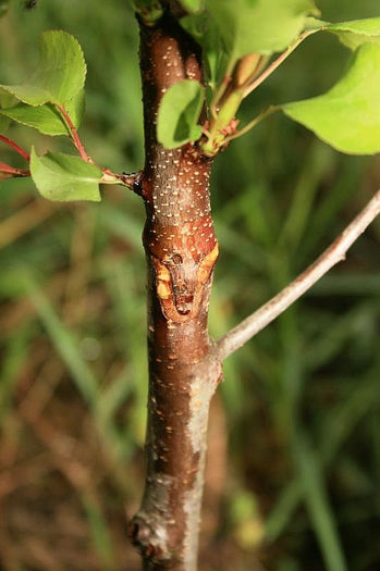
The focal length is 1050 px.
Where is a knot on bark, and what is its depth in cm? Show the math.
Position in the image: (147, 540)
Endpoints: (132, 519), (162, 561)
Size in pixels = √((162 − 132)² + (561 − 519)²) = 52 px
True size ≈ 1.6 cm
Distance from the camera = focal length × true size ÷ size in pixels = 1050 × 1.6 ÷ 52 = 32.3 cm
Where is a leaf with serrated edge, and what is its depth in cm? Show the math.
Position in the image: (64, 177)
Endpoints: (31, 165), (98, 188)
Size in pixels = √((98 − 31)² + (188 − 165)²) = 71 px
True size ≈ 1.5 cm
Distance from the camera = focal length × true size ÷ size in pixels = 1050 × 1.5 ÷ 71 = 22.2 cm
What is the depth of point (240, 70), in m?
0.21
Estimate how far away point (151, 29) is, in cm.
22.1
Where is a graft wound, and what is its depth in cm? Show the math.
Position in the image: (182, 284)
Endpoints: (168, 319), (216, 243)
Size in pixels = √((216 − 168)² + (319 − 243)²) = 90 px
True size ≈ 2.1 cm
Distance from the camera = focal length × true size ÷ size in pixels = 1050 × 2.1 ÷ 90 = 24.5 cm
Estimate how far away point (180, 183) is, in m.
0.24
